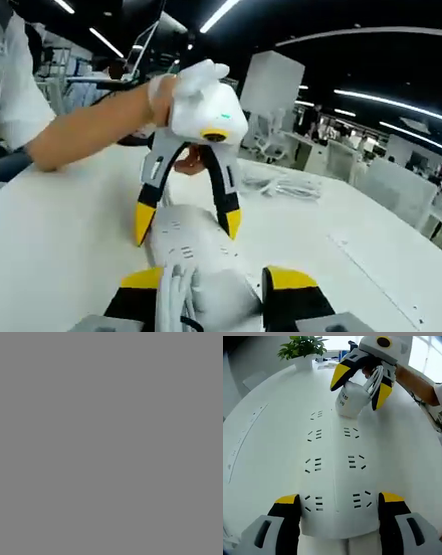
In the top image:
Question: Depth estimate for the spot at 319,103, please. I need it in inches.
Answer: roughly 192.9 inches

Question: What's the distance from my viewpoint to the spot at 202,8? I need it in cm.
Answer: roughly 319.9 centimetres

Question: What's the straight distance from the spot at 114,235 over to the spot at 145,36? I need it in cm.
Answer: roughly 87.8 centimetres

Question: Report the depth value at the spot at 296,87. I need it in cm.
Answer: roughly 420.0 centimetres

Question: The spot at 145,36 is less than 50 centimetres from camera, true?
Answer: no

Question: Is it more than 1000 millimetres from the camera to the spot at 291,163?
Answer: yes

